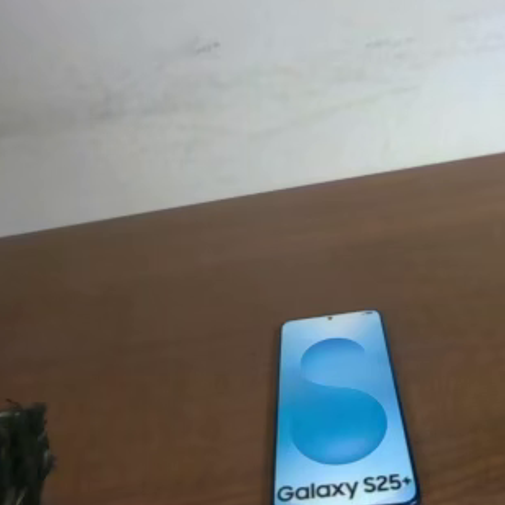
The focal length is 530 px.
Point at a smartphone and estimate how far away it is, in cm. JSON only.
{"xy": [344, 464], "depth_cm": 28.2}
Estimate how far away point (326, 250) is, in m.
0.493
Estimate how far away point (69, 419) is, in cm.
35.0
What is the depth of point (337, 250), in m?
0.490
